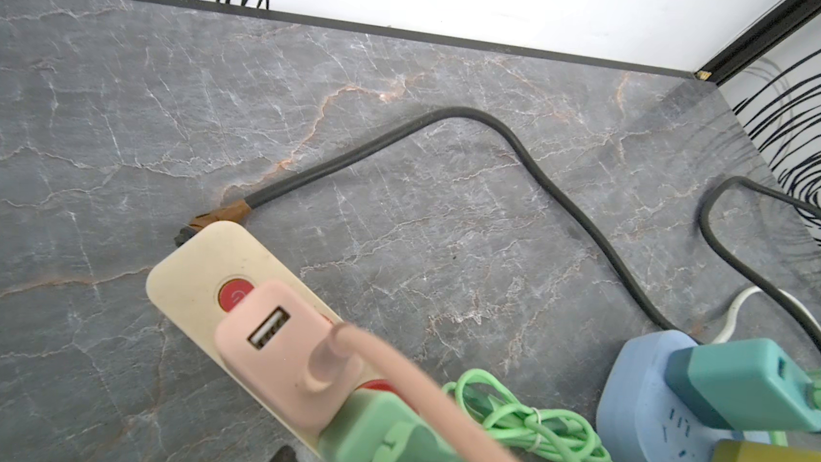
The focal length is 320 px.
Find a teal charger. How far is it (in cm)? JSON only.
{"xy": [743, 386], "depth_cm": 16.4}
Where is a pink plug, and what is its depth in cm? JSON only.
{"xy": [302, 379], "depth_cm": 8.9}
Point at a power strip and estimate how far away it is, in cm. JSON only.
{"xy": [659, 445], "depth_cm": 17.9}
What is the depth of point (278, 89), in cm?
21.7
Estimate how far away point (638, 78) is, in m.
0.38
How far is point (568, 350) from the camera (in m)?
0.22
